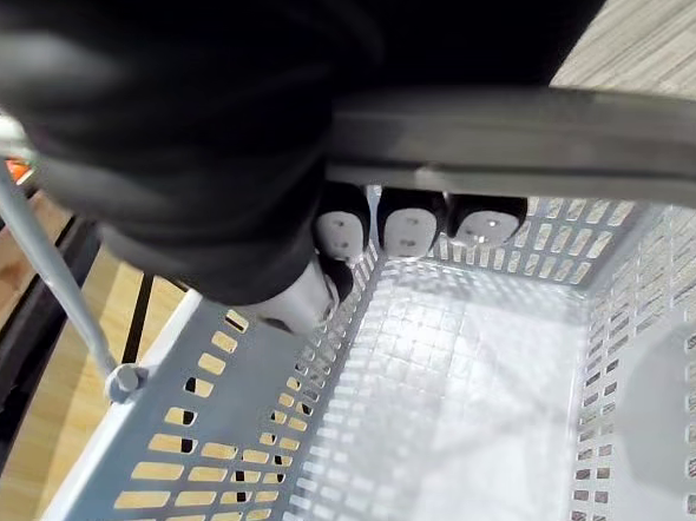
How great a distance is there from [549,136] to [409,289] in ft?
0.955

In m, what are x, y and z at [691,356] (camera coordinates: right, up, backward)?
(0.142, -0.040, -0.146)

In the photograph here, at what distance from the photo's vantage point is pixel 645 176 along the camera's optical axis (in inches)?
2.15

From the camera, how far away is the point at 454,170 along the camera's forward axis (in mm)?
63

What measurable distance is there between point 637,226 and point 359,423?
9.69 inches

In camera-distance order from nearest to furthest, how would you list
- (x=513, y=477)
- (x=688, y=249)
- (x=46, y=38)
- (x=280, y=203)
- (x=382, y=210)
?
(x=46, y=38), (x=280, y=203), (x=382, y=210), (x=688, y=249), (x=513, y=477)

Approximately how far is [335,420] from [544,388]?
0.168 meters

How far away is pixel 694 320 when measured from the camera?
0.154 metres

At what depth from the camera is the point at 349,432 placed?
28.7 cm

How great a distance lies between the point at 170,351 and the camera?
0.479 feet

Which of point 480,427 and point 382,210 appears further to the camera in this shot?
point 480,427

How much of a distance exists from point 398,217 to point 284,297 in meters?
0.035

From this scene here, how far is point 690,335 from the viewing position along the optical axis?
152 millimetres

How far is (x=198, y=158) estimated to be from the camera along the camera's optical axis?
4.8 centimetres

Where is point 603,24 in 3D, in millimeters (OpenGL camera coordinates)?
(498, 462, -704)

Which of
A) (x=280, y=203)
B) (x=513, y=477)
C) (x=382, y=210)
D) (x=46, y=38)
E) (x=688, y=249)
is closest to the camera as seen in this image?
(x=46, y=38)

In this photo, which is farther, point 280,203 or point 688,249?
point 688,249

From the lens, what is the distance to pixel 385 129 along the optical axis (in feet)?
0.195

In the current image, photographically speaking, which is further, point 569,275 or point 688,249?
point 569,275

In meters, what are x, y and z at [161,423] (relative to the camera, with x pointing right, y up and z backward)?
(-0.078, -0.068, -0.144)

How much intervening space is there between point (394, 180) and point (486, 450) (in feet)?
0.890

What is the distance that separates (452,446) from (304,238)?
10.27 inches

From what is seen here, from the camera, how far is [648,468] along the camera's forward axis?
15.5 centimetres
